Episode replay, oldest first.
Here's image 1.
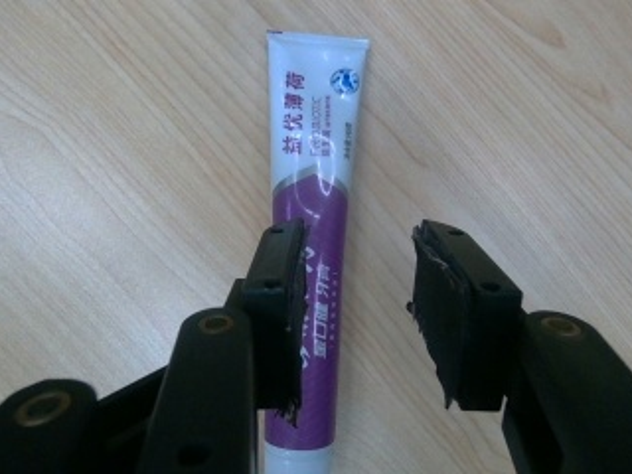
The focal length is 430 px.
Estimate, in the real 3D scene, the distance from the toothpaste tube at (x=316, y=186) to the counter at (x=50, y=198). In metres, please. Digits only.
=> 0.115
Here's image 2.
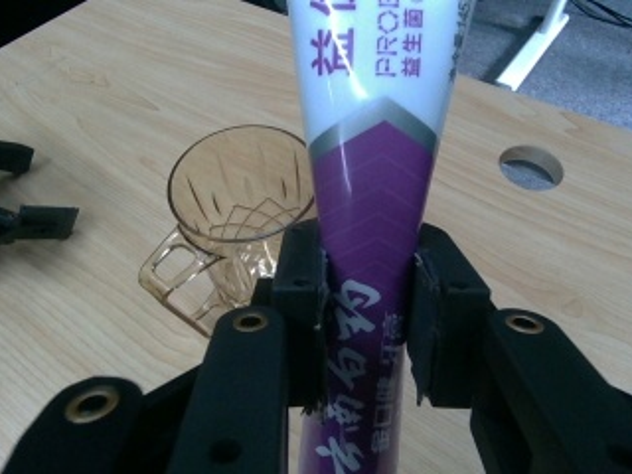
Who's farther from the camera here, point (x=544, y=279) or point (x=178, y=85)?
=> point (x=178, y=85)
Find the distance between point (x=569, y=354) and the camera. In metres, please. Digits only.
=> 0.063
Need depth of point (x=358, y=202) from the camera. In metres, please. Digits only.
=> 0.081
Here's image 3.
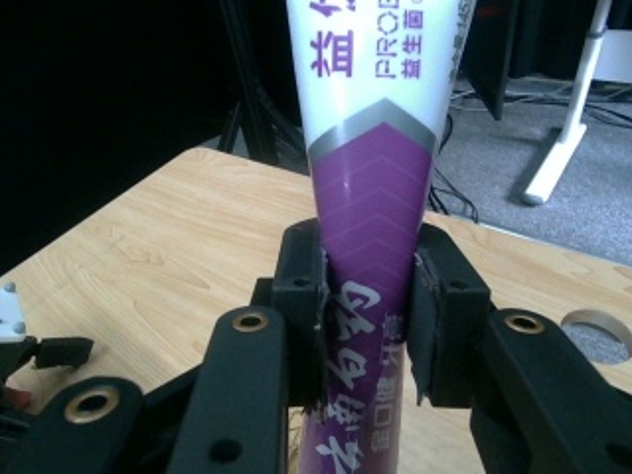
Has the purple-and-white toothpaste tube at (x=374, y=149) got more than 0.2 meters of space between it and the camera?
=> Nope
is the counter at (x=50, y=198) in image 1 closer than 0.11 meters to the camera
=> Nope
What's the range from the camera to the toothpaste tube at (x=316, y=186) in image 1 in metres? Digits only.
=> 0.177
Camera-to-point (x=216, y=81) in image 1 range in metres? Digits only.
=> 0.193
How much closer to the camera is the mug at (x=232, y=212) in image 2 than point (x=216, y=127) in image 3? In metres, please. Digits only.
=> 1.083
